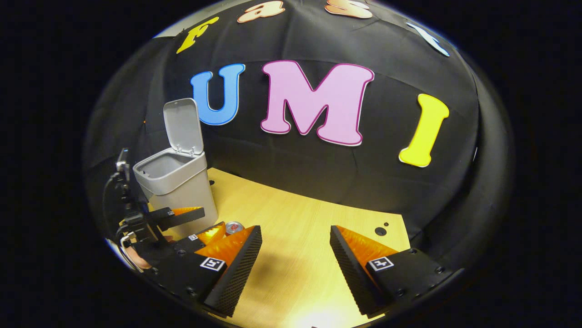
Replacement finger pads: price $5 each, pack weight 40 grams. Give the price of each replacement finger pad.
Each replacement finger pad costs $5.

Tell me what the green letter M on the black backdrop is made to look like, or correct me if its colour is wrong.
The M is pink, not green.

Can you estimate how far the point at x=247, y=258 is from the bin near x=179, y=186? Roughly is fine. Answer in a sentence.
A string stretched from the bin near x=179, y=186 to the point at x=247, y=258 would measure 310 mm.

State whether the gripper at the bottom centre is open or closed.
Open.

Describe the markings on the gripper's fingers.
Each finger has a square black-and-white tag on it.

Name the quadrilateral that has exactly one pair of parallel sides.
A quadrilateral with exactly one pair of parallel sides is called a trapezoid, or trapezium in British English.

